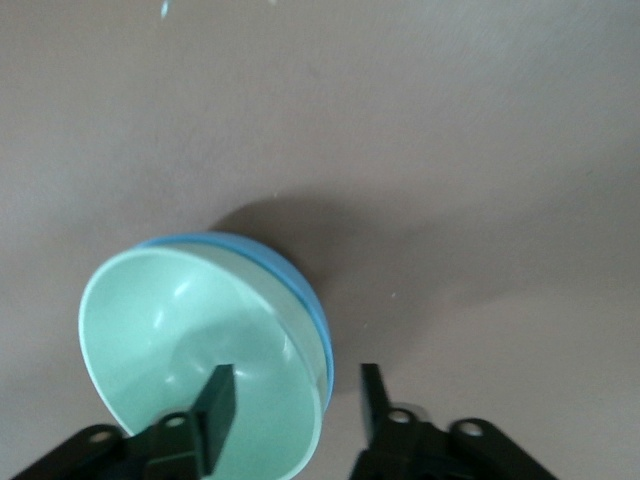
<question>What's the as-the-crow-flies distance from the blue bowl @ [300, 290] to the surface at [272, 53] in inches? Leave out the unit.</question>
<answer>4.8</answer>
<question>What's the camera depth reading for the blue bowl @ [300, 290] in inches? Leave out the unit.</question>
<answer>6.9</answer>
<question>depth of the surface at [436, 419]
Use inches. Leave out the unit.</question>
<answer>9.3</answer>
<question>The surface at [37, 208] — depth in inches? Leave out the unit.</question>
<answer>9.5</answer>
<question>distance the surface at [256, 99] and the surface at [555, 412]
Use inches. Leave out the unit.</question>
<answer>9.8</answer>
